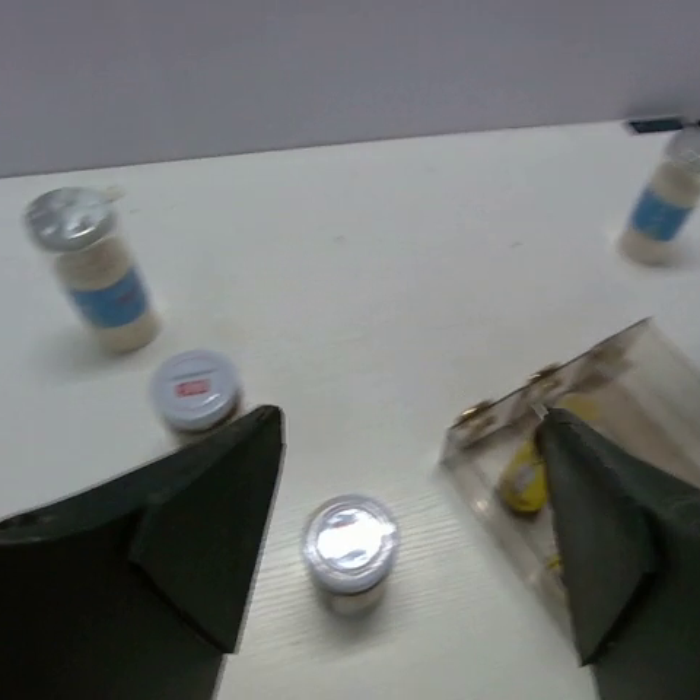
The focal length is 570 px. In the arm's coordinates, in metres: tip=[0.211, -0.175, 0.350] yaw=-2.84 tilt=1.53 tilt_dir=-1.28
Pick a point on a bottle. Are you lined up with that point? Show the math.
Bottle: at (70, 219)
Where the gripper would land if it went straight down: (348, 650)
Offset right in the picture ≈ -0.237 m
Offset up in the picture ≈ 0.255 m
Picture right, in the arm's axes = (cos(yaw), sin(yaw)) = (cos(-2.84), sin(-2.84)) = (-0.955, -0.297)
Picture up, in the arm's axes = (-sin(yaw), cos(yaw)) = (0.297, -0.955)
Move = offset right × picture right + offset up × picture up = -0.237 × (-0.955, -0.297) + 0.255 × (0.297, -0.955) = (0.302, -0.173) m
Goal = tip + move = (0.211, -0.175) + (0.302, -0.173) = (0.513, -0.348) m
Length of the move = √(0.302² + (-0.173)²) = 0.348 m
Lined up (within 0.02 m)? 0.348 ≥ 0.02, so no
